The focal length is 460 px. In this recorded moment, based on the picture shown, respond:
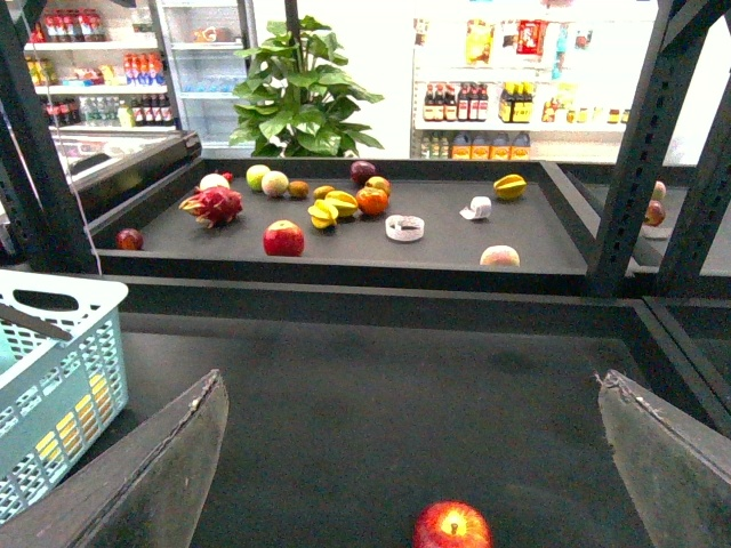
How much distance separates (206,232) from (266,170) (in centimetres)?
34.9

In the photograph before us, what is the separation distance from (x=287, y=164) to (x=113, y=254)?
0.737m

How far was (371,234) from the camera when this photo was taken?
3.789 feet

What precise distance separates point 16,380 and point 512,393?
2.021ft

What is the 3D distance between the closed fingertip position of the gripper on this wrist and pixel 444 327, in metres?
0.724

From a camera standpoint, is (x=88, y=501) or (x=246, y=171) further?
(x=246, y=171)

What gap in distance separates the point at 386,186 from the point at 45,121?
0.814 meters

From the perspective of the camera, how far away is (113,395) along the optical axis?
61.5cm

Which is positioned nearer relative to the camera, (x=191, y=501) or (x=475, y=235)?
(x=191, y=501)

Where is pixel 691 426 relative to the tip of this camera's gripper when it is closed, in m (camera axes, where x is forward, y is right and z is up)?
(-0.022, 0.048, -0.003)

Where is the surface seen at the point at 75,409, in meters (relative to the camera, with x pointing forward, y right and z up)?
(0.568, -0.366, -0.164)

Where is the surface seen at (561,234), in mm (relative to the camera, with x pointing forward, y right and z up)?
(1127, 485, 112)

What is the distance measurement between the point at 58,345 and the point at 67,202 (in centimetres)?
49.1

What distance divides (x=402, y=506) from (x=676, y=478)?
50.8cm

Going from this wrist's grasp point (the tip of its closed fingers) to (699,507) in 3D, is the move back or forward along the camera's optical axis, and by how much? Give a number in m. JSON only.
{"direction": "back", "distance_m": 0.027}

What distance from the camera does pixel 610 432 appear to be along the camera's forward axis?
95 millimetres

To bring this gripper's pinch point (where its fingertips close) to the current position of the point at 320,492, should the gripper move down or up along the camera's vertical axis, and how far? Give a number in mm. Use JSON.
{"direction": "down", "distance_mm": 236}

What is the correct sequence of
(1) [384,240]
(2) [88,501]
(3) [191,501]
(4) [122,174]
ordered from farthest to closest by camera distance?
(4) [122,174] → (1) [384,240] → (3) [191,501] → (2) [88,501]

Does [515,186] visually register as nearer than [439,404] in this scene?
No

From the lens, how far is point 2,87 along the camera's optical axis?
0.743 meters

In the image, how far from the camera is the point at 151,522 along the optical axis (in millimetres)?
71

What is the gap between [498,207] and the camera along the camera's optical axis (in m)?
1.288

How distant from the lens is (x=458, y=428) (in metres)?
0.626

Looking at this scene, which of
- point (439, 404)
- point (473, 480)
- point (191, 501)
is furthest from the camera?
point (439, 404)

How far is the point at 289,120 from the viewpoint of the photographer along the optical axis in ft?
7.415

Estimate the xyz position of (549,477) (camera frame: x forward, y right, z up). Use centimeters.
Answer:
(55.7, 22.6, -24.5)

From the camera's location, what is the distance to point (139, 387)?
702 millimetres
